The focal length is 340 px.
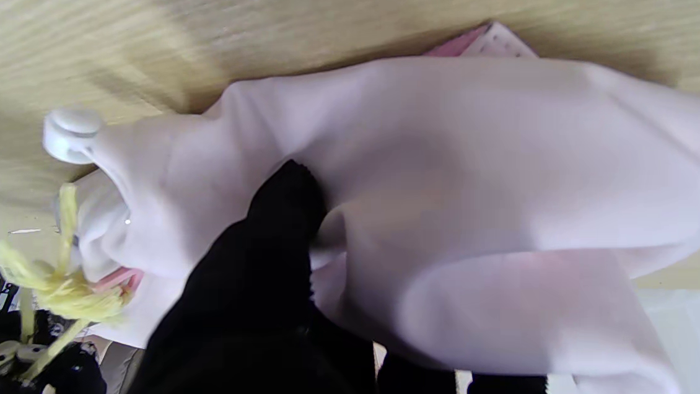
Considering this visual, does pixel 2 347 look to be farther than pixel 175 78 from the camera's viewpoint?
Yes

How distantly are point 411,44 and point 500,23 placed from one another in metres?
0.03

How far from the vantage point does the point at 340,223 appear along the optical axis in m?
0.10

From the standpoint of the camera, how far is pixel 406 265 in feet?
0.29

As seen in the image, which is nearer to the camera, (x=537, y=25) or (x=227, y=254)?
(x=227, y=254)

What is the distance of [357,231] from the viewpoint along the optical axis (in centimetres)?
9.3

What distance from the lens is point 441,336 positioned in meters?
0.09

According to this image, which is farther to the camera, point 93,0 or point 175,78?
point 175,78

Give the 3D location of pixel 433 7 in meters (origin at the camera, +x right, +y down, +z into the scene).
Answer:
(0.023, -0.052, 0.094)

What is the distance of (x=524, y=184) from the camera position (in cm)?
9.5

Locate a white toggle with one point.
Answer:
(69,134)

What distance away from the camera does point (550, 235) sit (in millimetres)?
95

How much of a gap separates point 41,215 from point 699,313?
0.77 meters

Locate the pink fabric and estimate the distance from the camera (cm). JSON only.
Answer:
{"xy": [490, 176], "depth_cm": 9.6}

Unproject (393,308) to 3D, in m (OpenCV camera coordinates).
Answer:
(0.012, 0.030, 0.091)

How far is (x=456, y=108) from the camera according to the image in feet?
0.32

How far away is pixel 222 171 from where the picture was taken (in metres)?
0.13
